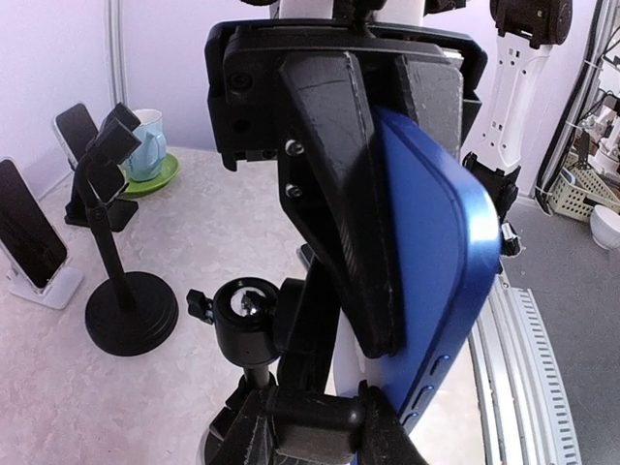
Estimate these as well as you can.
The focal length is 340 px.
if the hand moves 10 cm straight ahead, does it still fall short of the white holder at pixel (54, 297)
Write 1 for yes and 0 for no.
1
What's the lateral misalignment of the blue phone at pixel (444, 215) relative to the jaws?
1.9 cm right
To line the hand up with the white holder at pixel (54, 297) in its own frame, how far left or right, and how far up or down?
31.5 cm left, then 13.1 cm down
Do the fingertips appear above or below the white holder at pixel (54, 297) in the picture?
below
